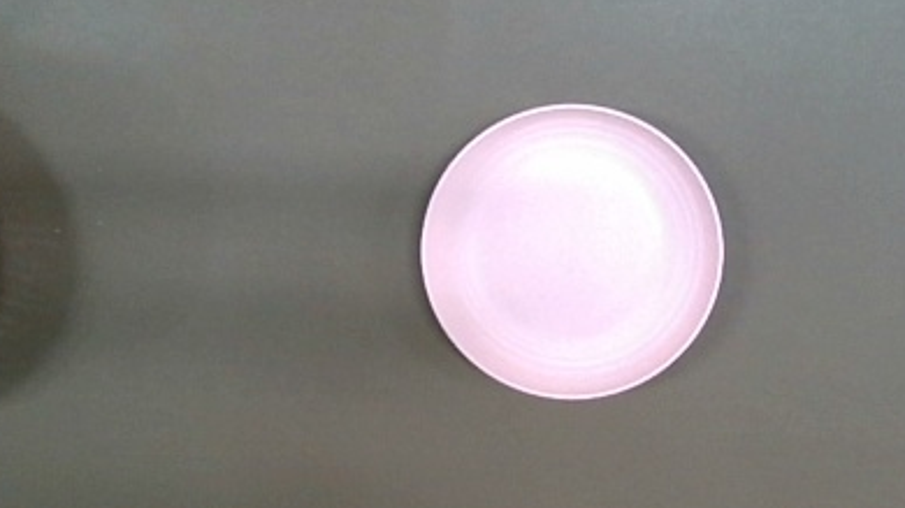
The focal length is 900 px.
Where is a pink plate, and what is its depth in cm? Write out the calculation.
Position in the image: (572, 244)
Opposite edges: (421, 251), (722, 251)
Apparent size = 722 - 421 = 301 px
Actual size ≈ 19.6 cm
Depth = focal length · actual size / apparent size = 900 · 19.6 / 301 = 58.6 cm
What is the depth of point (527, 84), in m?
0.588
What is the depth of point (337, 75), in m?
0.590
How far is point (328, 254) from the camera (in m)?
0.610
